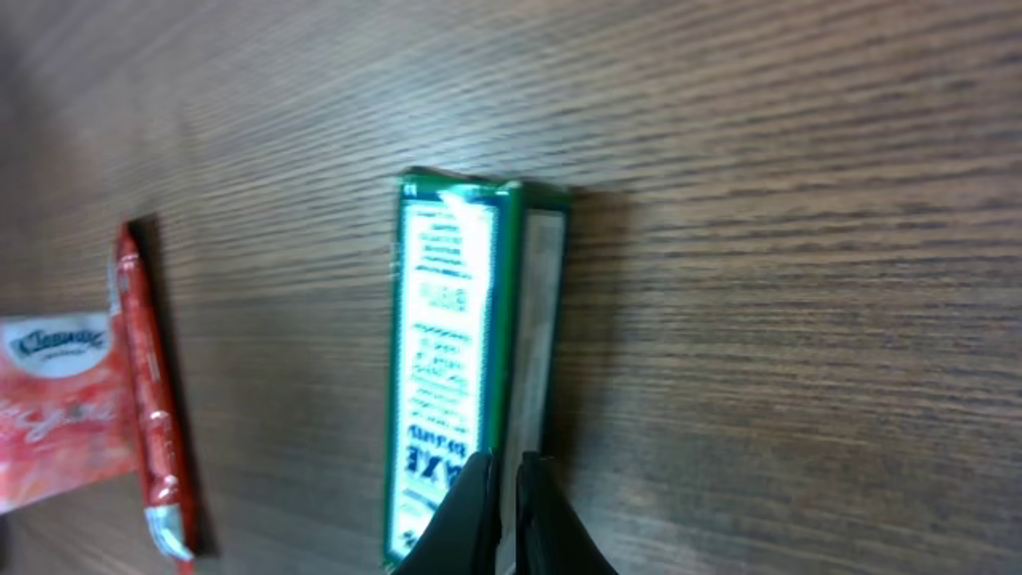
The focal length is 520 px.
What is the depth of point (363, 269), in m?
0.155
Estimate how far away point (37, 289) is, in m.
0.295
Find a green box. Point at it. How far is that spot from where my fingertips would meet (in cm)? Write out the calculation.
Where the fingertips would meet: pixel (504, 476), depth ≈ 9.5 cm
Green box: pixel (481, 224), depth ≈ 9.9 cm
Ahead = object depth − fingertip depth = 9.9 − 9.5 = 0.4 cm
Right of the fingertips ≈ -0.4 cm
Down from the fingertips ≈ -4.7 cm
Distance = √(ahead² + right² + down²) = √(0.4² + (-0.4)² + (-4.7)²) = 4.7 cm
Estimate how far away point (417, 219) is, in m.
0.108
